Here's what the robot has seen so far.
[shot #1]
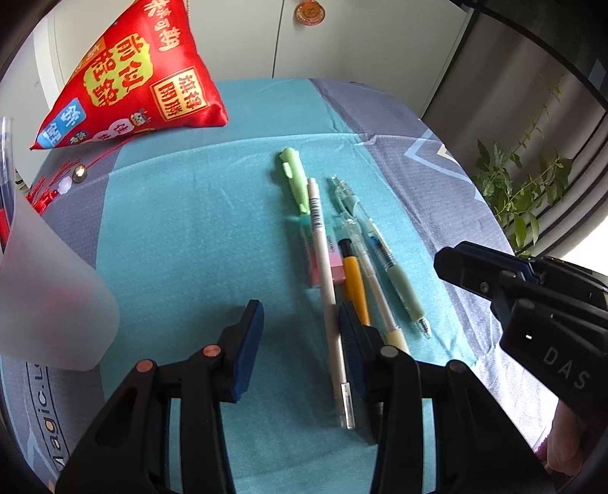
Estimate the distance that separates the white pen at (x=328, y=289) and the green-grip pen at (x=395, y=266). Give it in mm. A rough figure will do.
54
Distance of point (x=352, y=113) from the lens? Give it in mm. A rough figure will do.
256
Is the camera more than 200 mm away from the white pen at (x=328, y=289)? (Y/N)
N
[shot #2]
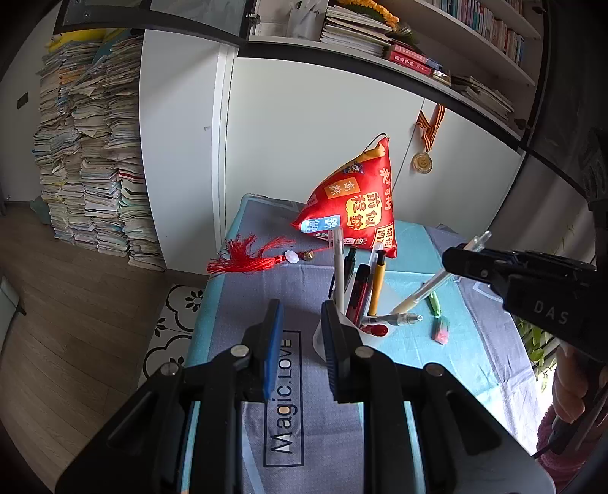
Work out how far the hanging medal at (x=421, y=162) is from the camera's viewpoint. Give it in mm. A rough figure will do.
614
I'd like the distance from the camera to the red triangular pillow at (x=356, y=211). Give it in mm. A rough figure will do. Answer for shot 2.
335
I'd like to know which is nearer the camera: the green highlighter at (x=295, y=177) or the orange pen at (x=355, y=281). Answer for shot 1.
orange pen
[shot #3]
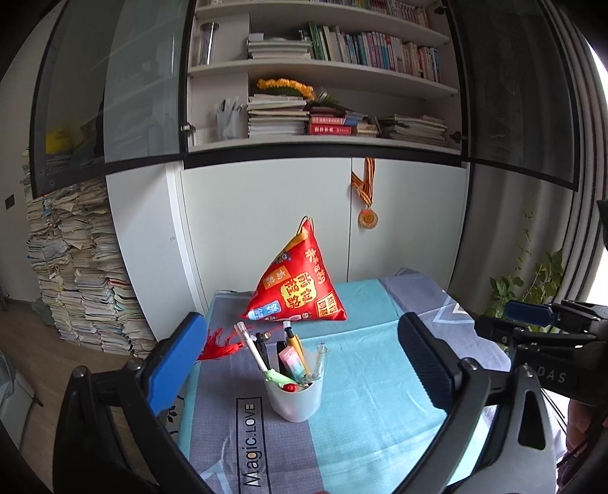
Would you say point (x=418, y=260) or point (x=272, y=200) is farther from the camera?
point (x=418, y=260)
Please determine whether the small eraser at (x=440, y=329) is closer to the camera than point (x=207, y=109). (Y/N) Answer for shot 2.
Y
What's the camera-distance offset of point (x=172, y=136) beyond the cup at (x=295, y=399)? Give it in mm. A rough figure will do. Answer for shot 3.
301
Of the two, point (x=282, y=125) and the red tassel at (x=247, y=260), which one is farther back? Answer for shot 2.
point (x=282, y=125)
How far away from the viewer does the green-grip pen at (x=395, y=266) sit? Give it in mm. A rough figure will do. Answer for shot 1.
150
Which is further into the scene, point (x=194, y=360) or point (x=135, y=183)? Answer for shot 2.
point (x=135, y=183)
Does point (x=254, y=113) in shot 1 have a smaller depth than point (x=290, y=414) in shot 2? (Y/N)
N
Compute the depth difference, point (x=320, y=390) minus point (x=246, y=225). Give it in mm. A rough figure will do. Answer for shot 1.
-43
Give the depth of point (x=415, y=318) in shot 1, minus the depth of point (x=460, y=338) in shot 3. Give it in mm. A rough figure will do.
-242
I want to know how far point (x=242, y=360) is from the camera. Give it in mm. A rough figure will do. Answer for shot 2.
73
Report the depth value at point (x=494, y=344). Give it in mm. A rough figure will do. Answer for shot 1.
136
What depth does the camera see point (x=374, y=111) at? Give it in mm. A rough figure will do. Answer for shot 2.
533
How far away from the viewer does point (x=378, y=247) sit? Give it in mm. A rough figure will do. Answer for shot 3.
813
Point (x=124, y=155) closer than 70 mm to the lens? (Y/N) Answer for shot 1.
N
